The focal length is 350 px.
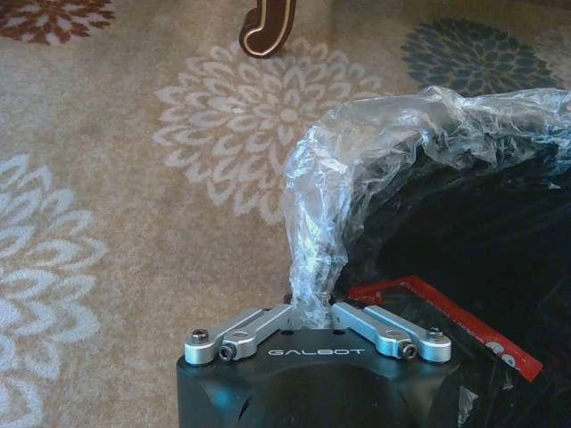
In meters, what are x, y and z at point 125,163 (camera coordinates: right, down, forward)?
(-0.247, -0.084, 0.535)

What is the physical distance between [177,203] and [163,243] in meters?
0.07

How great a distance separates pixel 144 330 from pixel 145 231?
0.14 meters

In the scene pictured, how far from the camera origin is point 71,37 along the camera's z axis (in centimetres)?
64.8

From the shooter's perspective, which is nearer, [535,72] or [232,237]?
[232,237]

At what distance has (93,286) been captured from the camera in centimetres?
44.2

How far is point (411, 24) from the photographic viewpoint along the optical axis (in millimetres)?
826

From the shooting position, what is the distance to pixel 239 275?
0.48 m

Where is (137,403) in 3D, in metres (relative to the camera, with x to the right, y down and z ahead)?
(-0.167, 0.207, 0.390)

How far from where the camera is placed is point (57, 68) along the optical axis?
23.93 inches

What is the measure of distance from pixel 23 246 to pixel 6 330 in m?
0.11

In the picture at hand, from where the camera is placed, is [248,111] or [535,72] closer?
[248,111]

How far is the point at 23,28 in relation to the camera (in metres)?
0.64

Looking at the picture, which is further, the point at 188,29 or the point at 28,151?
the point at 188,29

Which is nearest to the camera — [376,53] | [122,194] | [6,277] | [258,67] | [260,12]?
[6,277]

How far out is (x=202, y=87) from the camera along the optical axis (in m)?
0.63

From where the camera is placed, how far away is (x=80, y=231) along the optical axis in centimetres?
47.4

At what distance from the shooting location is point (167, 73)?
639 mm

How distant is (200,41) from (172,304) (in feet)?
1.72

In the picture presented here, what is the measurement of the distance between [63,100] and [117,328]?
0.40 metres

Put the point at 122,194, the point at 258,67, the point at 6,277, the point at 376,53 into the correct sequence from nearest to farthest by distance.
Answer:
the point at 6,277 → the point at 122,194 → the point at 258,67 → the point at 376,53

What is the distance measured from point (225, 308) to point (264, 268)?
2.95 inches

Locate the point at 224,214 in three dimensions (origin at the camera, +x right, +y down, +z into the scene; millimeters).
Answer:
(-92, -6, 518)
